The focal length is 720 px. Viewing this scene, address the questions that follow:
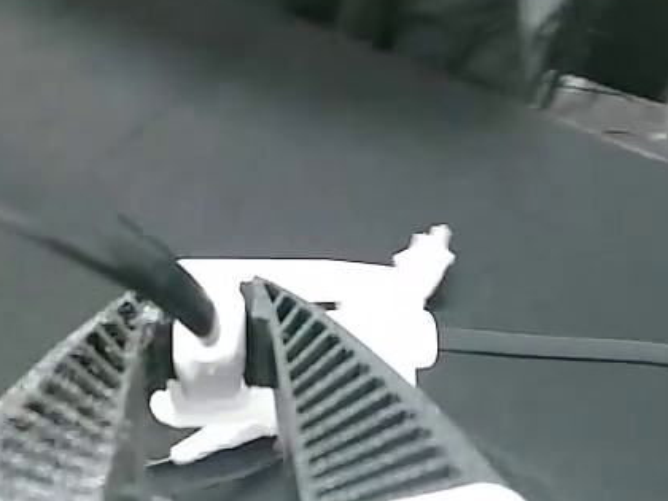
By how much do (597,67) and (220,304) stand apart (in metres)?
1.541

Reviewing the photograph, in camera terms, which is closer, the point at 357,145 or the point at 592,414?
the point at 592,414

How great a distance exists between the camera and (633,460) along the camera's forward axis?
0.302 metres

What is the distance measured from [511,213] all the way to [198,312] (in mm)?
296

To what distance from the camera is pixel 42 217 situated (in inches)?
2.81

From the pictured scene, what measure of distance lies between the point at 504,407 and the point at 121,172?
0.215 m

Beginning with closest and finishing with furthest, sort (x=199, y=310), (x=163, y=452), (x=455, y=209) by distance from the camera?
1. (x=199, y=310)
2. (x=163, y=452)
3. (x=455, y=209)

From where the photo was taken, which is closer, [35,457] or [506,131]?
[35,457]

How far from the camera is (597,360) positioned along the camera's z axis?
1.084 ft

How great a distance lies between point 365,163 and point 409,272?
0.085 m

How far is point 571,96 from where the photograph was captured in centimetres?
150.6

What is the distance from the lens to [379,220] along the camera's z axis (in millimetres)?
368

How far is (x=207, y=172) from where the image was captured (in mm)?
375

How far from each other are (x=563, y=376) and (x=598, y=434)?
0.027 metres

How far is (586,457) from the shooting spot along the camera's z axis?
11.81 inches

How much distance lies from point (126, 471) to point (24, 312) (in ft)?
0.782

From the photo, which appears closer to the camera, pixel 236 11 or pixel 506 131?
pixel 506 131

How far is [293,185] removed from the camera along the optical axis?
37.6 centimetres

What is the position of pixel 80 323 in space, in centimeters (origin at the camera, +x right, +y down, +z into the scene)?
(-10.9, 3.2, 30.6)

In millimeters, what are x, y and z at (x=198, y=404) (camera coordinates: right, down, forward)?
(-24, 27, 126)

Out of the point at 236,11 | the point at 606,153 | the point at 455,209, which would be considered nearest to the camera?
the point at 455,209

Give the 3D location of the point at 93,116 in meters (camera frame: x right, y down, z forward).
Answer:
(-0.135, -0.075, 0.392)

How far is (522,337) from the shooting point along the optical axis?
332 mm
